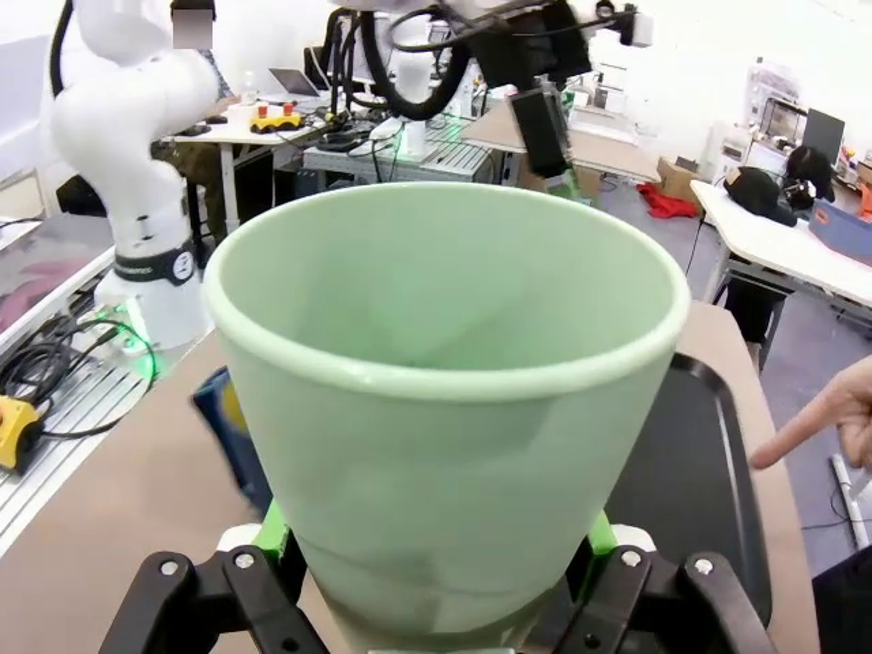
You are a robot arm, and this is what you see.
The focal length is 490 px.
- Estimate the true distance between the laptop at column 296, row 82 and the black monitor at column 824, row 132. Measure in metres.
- about 3.527 m
